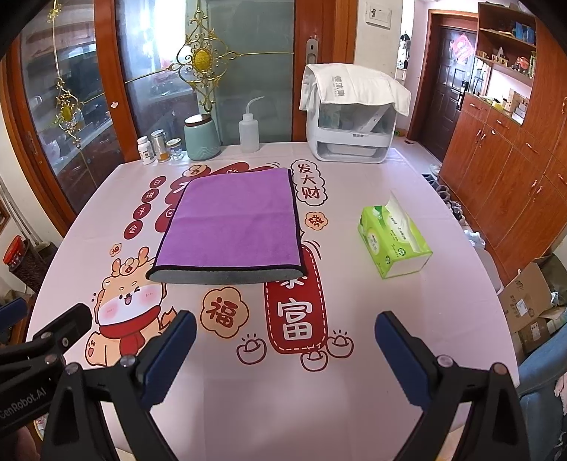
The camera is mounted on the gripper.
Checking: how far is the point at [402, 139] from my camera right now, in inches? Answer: About 110.4 inches from the camera.
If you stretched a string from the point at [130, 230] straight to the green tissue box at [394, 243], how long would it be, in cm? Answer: Roughly 57.7 centimetres in a straight line.
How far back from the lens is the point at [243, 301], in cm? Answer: I'd say 35.4 centimetres.
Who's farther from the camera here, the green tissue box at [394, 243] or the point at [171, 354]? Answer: Probably the green tissue box at [394, 243].
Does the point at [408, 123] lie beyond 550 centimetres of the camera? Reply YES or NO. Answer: NO
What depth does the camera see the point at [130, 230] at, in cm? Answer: It's roughly 47.0 centimetres from the lens.
